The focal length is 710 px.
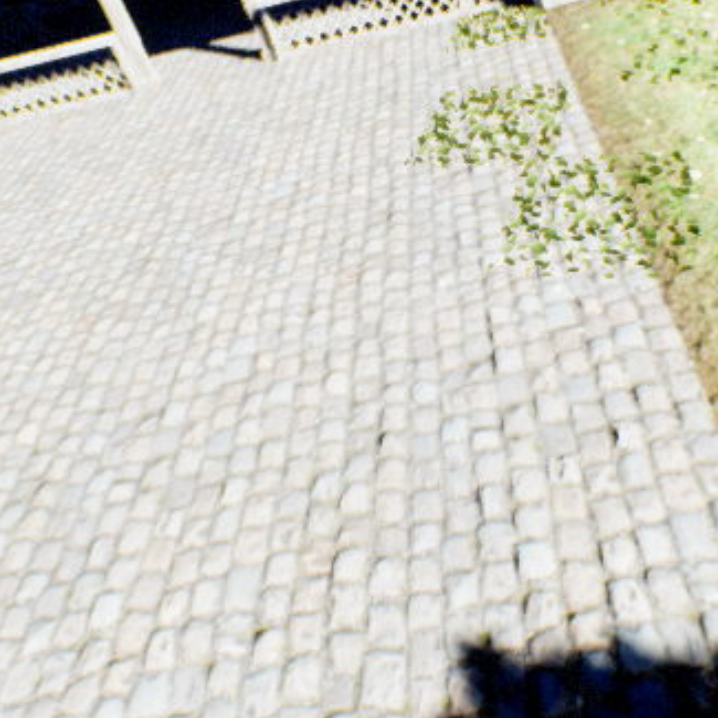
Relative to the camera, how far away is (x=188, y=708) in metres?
4.06

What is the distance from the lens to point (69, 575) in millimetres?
4847

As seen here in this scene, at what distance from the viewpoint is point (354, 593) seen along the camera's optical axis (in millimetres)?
4180

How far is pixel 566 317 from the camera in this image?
503cm

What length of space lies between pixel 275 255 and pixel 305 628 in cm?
346

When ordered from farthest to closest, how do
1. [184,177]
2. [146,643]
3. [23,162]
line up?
[23,162], [184,177], [146,643]

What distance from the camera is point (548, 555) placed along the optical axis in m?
3.97

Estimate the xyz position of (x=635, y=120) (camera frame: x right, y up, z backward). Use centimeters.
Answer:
(270, 234, -643)

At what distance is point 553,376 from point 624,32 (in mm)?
5352

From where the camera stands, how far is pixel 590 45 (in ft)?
25.3

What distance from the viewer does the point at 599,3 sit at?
8.46 meters

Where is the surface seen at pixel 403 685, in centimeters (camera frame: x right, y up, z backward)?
(23, -153, -379)

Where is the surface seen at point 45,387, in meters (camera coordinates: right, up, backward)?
(-2.58, -0.17, -6.21)

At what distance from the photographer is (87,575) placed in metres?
4.81

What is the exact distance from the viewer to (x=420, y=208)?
644cm

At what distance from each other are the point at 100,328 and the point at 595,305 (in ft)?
14.1

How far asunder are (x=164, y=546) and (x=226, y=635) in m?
0.78

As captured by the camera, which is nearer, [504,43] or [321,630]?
[321,630]

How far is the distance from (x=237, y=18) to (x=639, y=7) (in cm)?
724

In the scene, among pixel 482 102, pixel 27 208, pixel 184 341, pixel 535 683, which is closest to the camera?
pixel 535 683

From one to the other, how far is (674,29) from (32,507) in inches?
310

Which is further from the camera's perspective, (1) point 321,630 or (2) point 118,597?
(2) point 118,597
